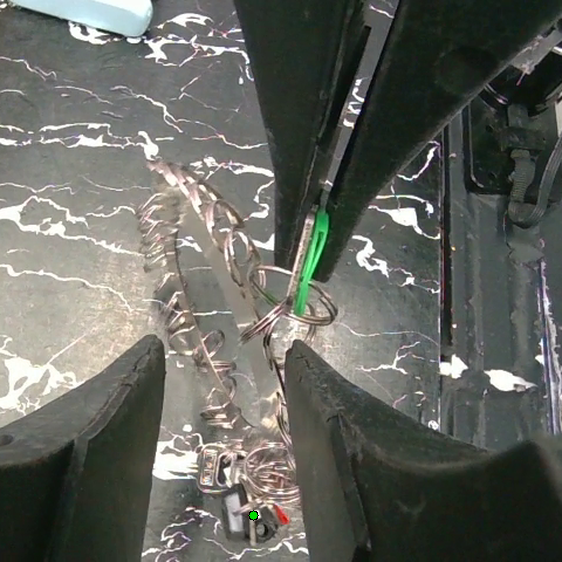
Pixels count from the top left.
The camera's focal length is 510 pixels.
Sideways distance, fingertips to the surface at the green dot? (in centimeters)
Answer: Right 1.4 centimetres
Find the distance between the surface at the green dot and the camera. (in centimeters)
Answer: 25.7 centimetres
